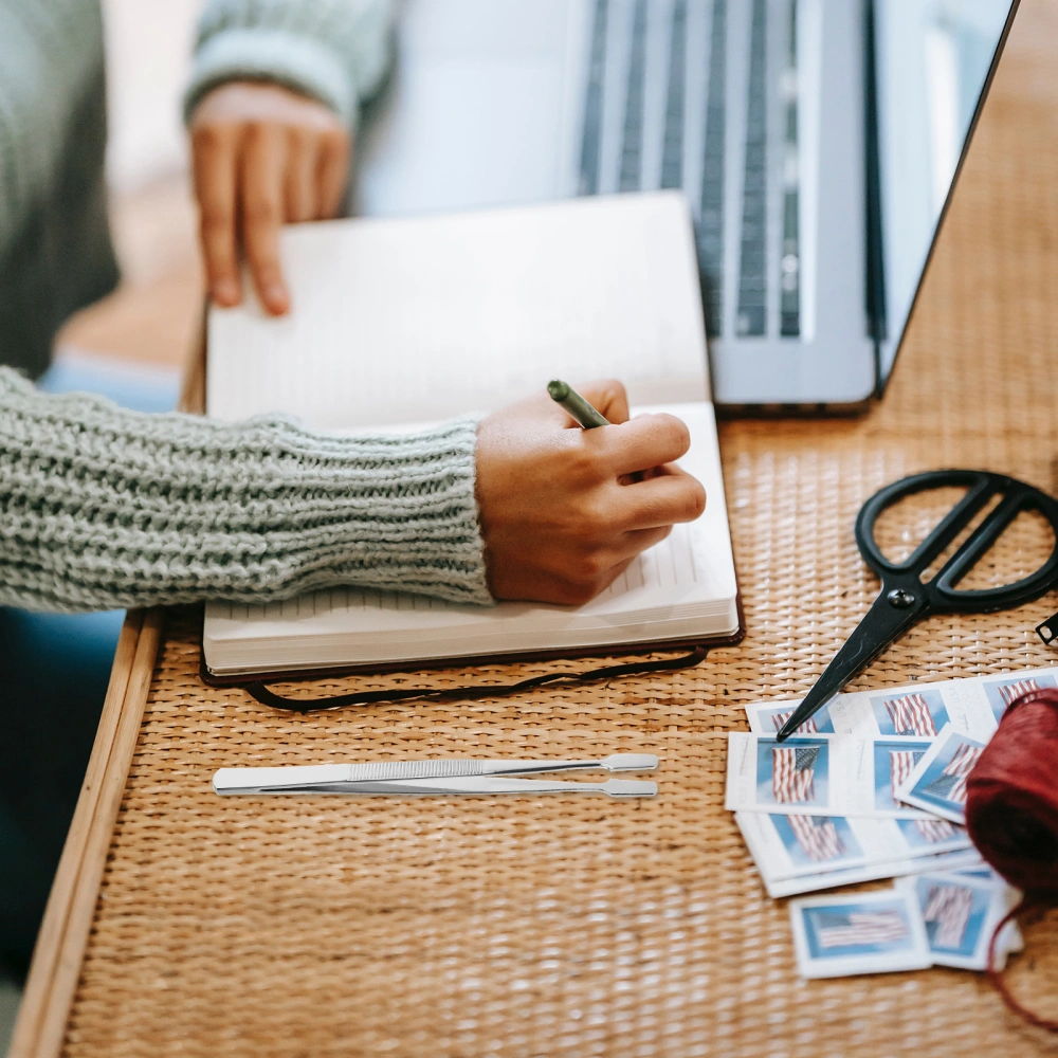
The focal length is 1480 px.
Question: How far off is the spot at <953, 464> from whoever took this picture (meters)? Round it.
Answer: 0.57 meters

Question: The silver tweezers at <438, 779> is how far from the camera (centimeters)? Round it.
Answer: 50 centimeters

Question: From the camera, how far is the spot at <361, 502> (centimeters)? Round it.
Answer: 52 centimeters

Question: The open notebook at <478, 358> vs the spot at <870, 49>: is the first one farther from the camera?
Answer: nope

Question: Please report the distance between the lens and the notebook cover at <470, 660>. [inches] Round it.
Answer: 21 inches

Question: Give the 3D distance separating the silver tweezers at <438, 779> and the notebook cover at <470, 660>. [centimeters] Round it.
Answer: 5 centimeters

